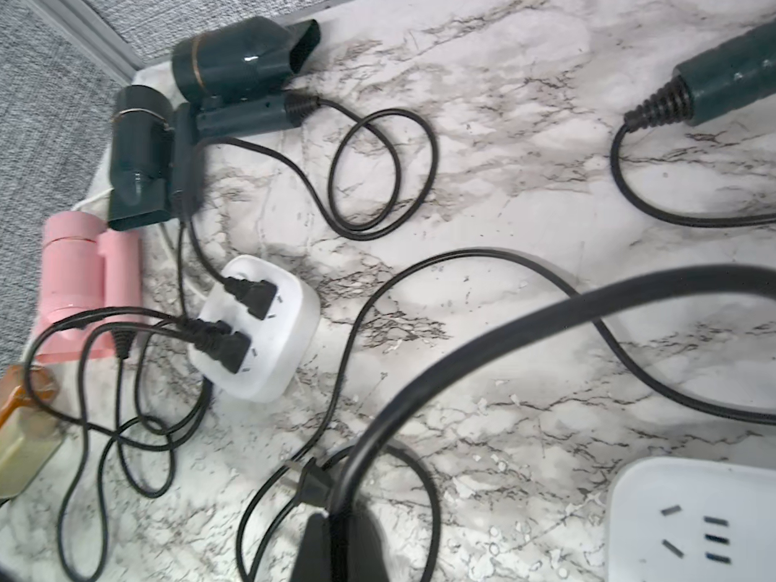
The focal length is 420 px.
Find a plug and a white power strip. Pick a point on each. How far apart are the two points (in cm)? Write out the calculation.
Plug: pixel (254, 296), depth ≈ 31.9 cm
White power strip: pixel (283, 332), depth ≈ 31.1 cm
Offset in the image plane ≈ 3.4 cm
Depth offset = 31.9 − 31.1 = 0.8 cm
Total distance = √(offset in the image plane² + depth offset²) = √(3.4² + 0.8²) = 3.5 cm
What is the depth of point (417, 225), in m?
0.319
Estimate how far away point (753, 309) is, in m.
0.209
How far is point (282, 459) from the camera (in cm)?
31.2
